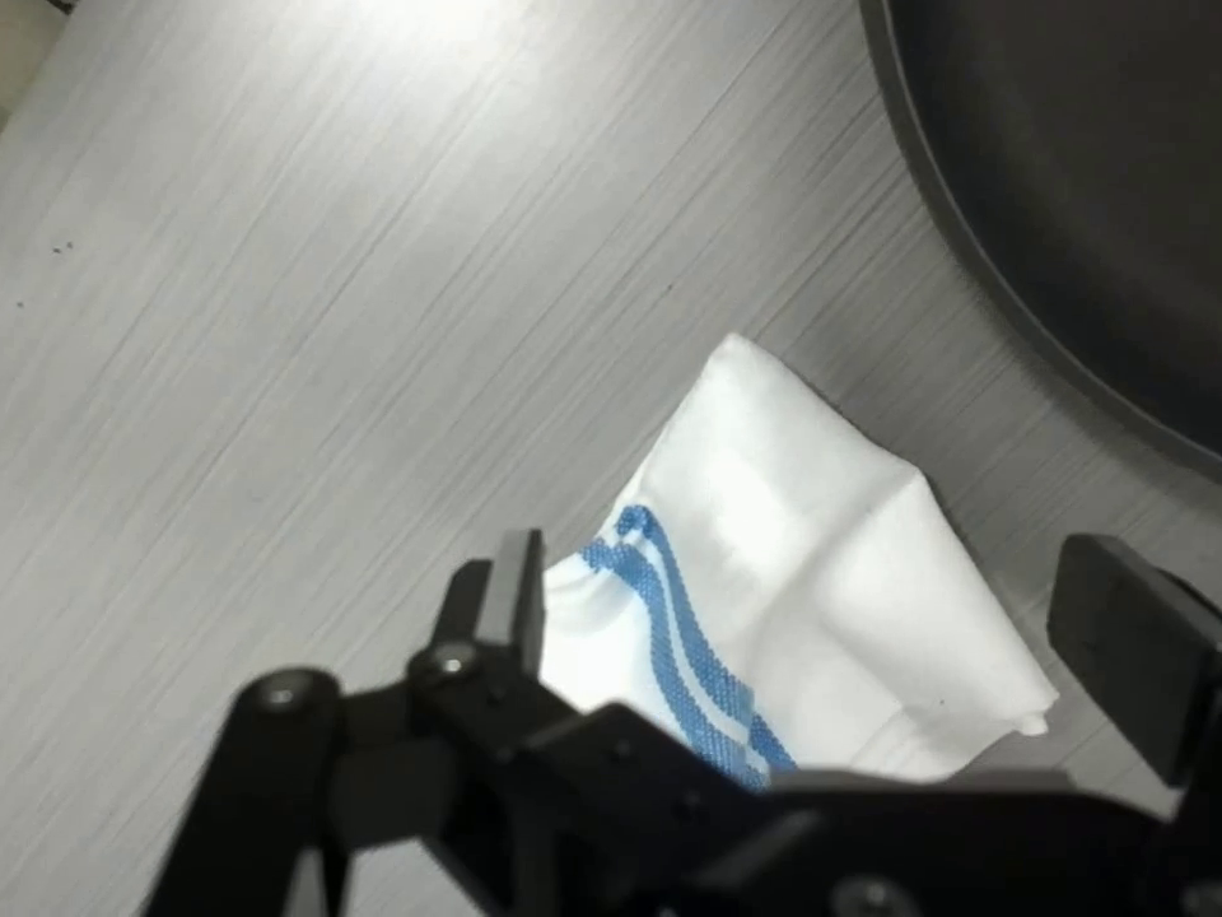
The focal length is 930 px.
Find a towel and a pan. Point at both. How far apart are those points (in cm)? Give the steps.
Towel: at (822, 547), depth ≈ 27.7 cm
Pan: at (1206, 229), depth ≈ 25.3 cm
Difference in the image plane ≈ 13.2 cm
Depth difference = 27.7 - 25.3 = 2.4 cm
Distance = √(difference in the image plane² + depth difference²) = √(13.2² + 2.4²) = 13.4 cm
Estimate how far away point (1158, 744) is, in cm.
13.1
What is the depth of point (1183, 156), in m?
0.249
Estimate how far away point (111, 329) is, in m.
0.297
